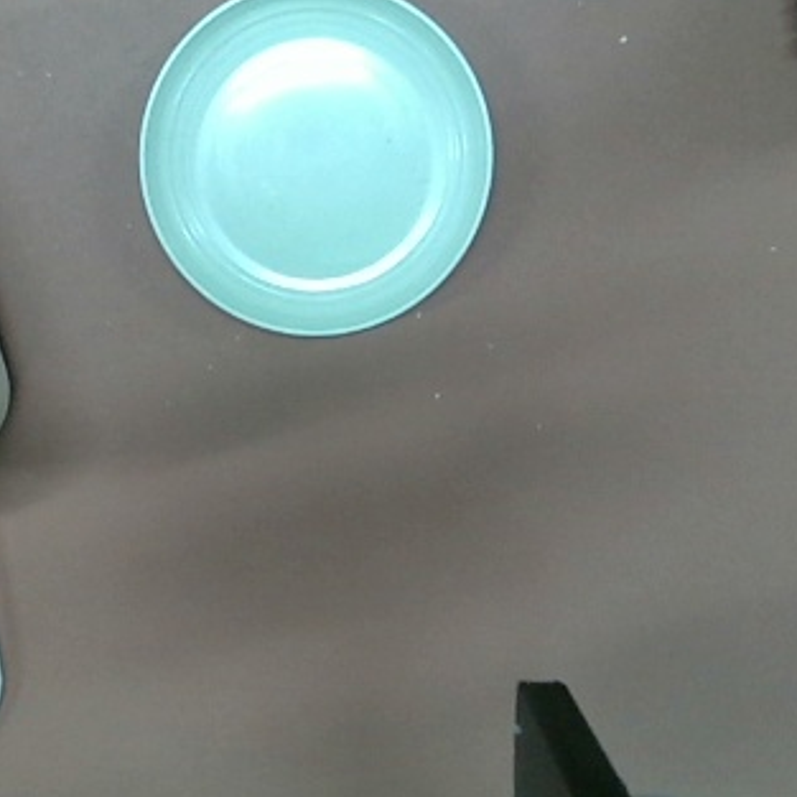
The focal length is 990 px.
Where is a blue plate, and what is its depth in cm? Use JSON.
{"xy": [314, 128], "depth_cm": 57.1}
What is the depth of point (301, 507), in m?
0.622
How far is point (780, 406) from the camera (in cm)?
60.9
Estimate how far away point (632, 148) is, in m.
0.580
